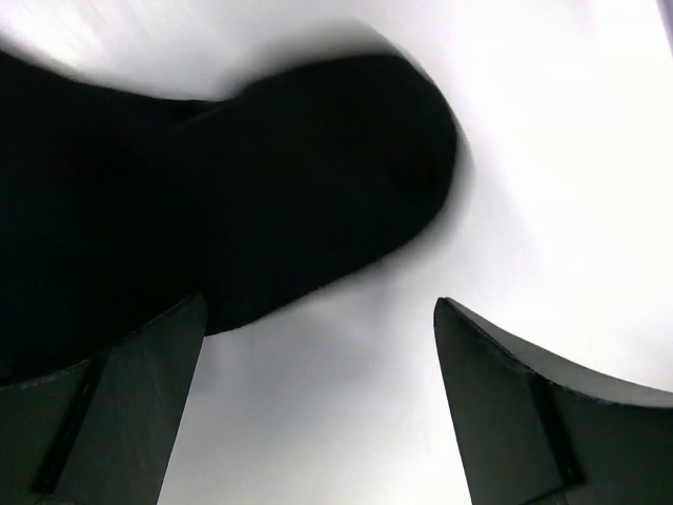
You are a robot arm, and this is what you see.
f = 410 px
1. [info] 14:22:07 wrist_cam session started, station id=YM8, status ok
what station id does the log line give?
the station id in the log is YM8.
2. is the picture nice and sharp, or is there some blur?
there's some blur, especially around the edges of the dark shape and in the pale background.
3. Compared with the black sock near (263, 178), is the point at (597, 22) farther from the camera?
yes
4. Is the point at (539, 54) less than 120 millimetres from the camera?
no
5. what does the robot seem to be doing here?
it looks like it's handling or reaching for something soft and dark over a pale surface.
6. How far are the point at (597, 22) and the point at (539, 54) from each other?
about 40 millimetres
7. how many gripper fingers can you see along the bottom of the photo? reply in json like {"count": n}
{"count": 2}
